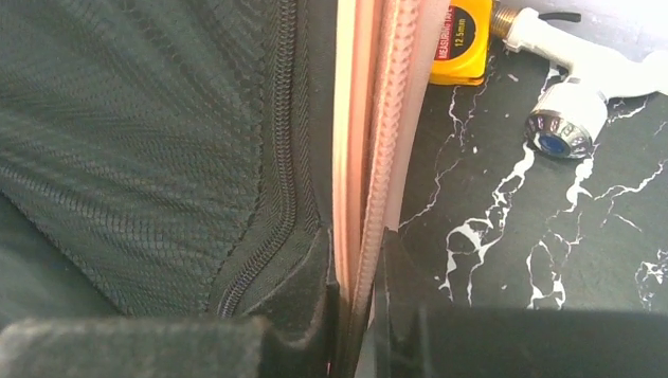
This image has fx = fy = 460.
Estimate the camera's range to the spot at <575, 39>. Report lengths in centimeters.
26.2 cm.

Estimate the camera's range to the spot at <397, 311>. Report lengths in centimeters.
8.0 cm.

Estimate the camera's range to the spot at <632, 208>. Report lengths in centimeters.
24.8 cm.

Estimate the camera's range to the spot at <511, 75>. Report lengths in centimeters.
28.8 cm.

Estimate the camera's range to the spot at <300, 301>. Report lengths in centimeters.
8.7 cm.

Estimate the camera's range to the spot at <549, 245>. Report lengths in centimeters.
25.8 cm.

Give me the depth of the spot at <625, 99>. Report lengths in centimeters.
26.2 cm.

